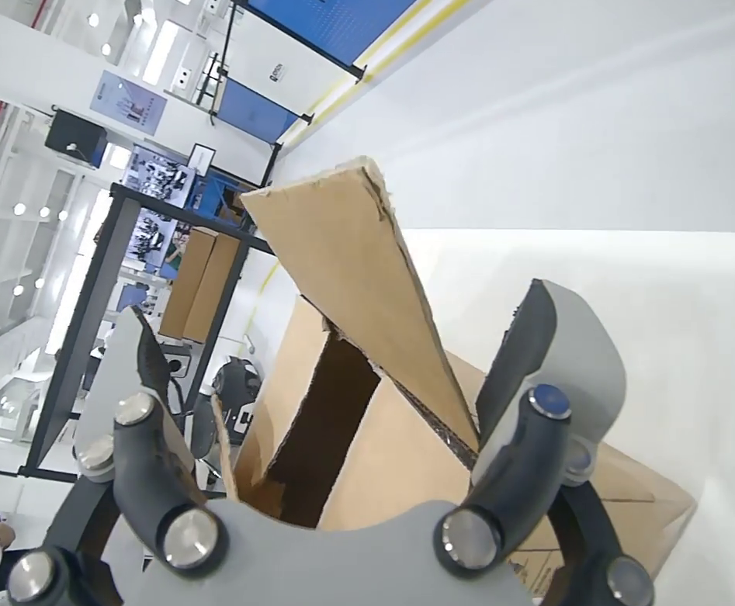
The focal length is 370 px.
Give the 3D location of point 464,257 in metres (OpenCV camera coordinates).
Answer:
(0.115, -0.052, 0.454)

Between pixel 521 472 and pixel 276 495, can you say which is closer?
pixel 521 472

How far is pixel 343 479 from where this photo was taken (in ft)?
0.72

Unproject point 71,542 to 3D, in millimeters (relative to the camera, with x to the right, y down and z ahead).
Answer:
(-53, 43, 66)

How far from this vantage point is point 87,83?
2996mm

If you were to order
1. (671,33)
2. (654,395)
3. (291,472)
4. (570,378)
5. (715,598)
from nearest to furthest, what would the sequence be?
(570,378) < (715,598) < (654,395) < (291,472) < (671,33)

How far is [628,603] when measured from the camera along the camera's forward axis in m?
0.06

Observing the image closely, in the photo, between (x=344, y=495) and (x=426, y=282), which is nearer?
(x=344, y=495)

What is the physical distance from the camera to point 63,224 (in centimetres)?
441.6

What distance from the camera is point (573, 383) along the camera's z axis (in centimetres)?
8.1

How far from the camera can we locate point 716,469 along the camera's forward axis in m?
0.21

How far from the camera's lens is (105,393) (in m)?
0.09

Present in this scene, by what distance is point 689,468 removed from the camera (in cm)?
22.3

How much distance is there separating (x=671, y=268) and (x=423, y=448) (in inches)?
8.42

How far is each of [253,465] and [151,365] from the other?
0.31 meters

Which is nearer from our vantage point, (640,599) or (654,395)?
(640,599)

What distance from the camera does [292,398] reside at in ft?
1.13

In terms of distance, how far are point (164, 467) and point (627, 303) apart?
30.5cm

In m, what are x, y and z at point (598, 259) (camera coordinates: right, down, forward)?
(0.184, -0.033, 0.302)

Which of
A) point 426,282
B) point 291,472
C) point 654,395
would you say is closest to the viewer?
point 654,395

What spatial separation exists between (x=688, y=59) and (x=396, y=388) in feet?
3.99

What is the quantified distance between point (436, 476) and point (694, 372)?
181 mm

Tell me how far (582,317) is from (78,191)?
5740mm
